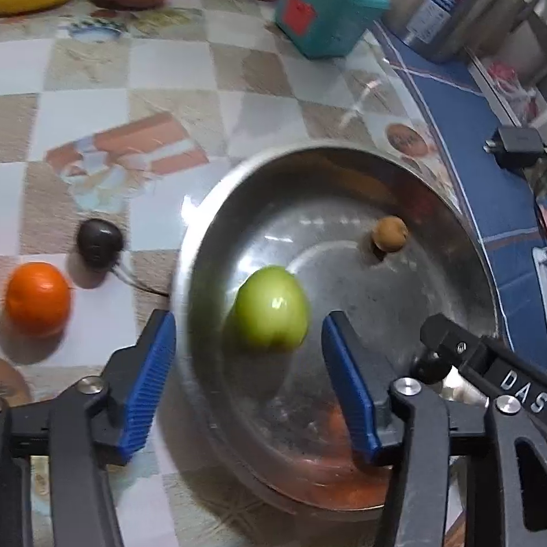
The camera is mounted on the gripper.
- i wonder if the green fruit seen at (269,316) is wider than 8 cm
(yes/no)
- No
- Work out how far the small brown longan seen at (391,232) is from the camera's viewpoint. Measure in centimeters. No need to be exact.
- Measured from the camera, the small brown longan seen at (391,232) is 22 cm away.
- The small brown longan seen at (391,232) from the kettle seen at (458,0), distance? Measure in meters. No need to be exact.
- A straight line from the small brown longan seen at (391,232) to the kettle seen at (458,0) would be 0.35 m long.
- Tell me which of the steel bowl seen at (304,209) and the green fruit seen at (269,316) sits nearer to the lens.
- Between the green fruit seen at (269,316) and the steel bowl seen at (304,209), the nearer to the camera turns out to be the green fruit.
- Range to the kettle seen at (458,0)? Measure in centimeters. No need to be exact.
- Relative to the camera, the kettle seen at (458,0) sits at a depth of 32 cm.
